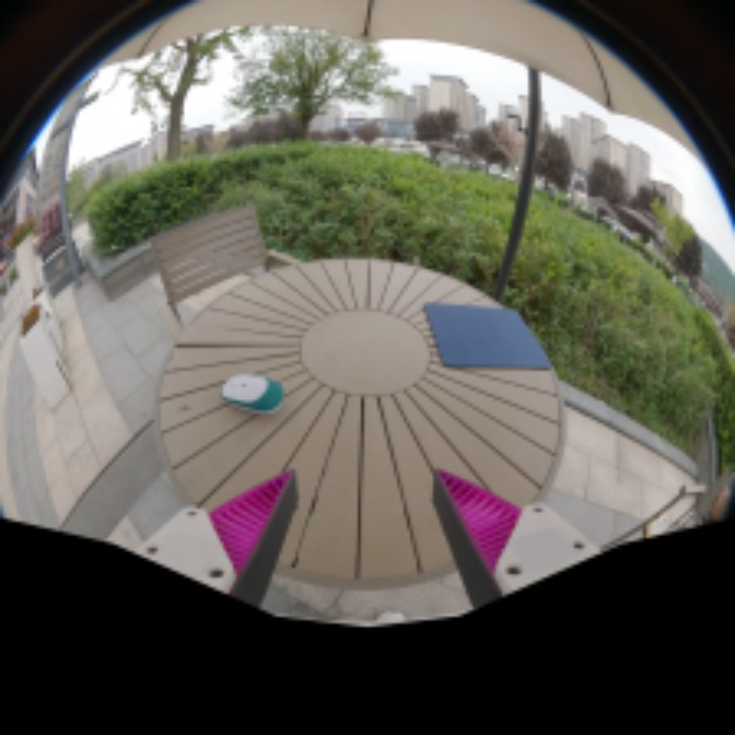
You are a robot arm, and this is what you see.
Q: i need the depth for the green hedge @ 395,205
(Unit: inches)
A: Approximately 71.0 in
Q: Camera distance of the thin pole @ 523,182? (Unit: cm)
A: Approximately 72.1 cm
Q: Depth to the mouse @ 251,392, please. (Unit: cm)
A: Approximately 38.5 cm
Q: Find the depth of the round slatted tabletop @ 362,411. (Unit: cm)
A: Approximately 41.8 cm
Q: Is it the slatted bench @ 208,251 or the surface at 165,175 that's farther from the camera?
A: The surface at 165,175
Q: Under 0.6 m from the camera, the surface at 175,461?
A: Yes
